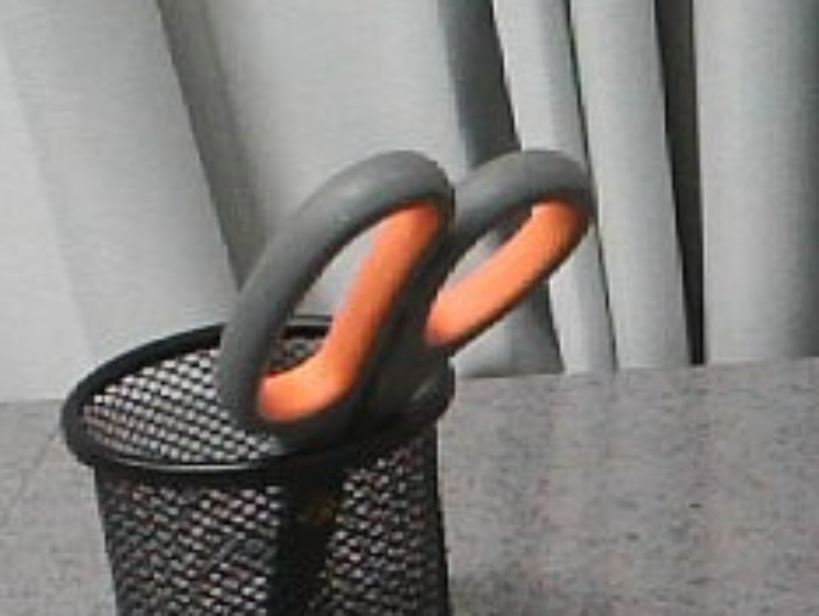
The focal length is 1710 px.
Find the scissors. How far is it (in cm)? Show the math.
Location: (407, 316)
Opposite edges: (236, 422), (513, 154)
Span in the image = sqrt((513 - 236)^2 + (422 - 154)^2) = 385 px
Physical span ≈ 7.5 cm
Depth = focal length * physical span / span in the image = 1710 * 7.5 / 385 = 33.3 cm
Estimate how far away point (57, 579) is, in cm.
51.5
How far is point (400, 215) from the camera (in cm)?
31.1
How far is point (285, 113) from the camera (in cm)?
65.2
